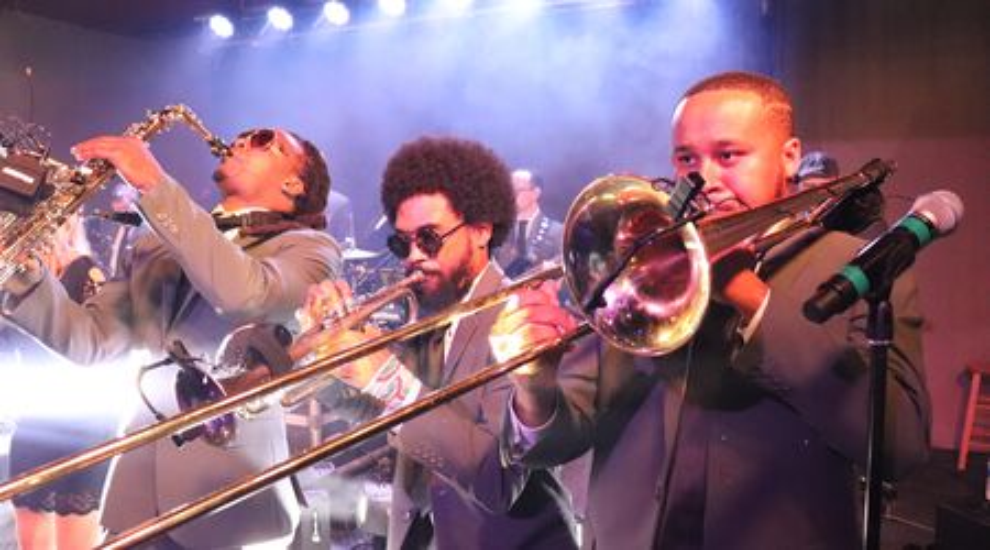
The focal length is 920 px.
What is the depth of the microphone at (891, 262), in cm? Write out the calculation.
Edge pixels: (812, 322), (957, 194)
Actual span parallel to the image plane ≈ 36.9 cm
Span in the image = √((957 - 812)² + (322 - 194)²) = 193 px
Distance from the camera = focal length × actual span / span in the image = 920 × 36.9 / 193 = 175.9 cm
